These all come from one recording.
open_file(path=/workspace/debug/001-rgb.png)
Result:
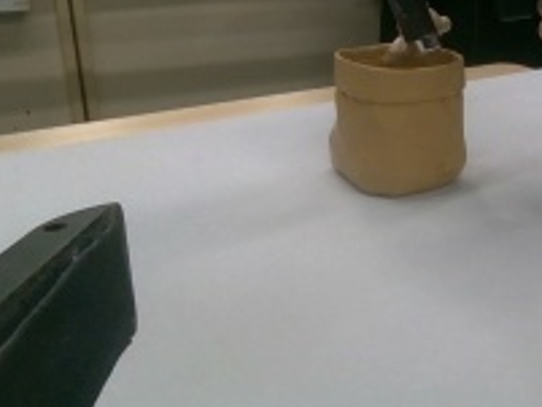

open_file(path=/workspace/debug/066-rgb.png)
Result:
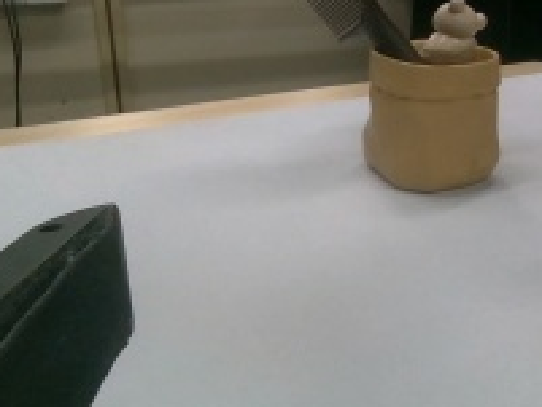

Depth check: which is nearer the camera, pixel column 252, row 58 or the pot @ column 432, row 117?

the pot @ column 432, row 117

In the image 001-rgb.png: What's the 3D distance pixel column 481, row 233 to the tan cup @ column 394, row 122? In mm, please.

~76 millimetres

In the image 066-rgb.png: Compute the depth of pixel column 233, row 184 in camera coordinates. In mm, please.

~353 millimetres

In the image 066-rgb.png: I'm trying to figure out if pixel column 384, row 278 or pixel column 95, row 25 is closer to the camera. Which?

pixel column 384, row 278

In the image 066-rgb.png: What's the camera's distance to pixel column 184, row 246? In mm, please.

~294 millimetres

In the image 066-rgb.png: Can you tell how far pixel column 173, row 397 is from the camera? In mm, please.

~208 millimetres

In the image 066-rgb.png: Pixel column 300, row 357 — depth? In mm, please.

~223 millimetres

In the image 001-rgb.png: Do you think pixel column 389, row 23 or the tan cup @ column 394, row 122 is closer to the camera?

the tan cup @ column 394, row 122

